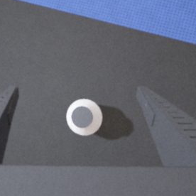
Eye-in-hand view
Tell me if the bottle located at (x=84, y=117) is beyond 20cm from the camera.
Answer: yes
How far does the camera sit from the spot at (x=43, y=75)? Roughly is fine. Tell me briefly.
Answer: Approximately 48cm.
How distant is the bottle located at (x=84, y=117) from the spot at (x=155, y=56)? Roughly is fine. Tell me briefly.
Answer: approx 25cm
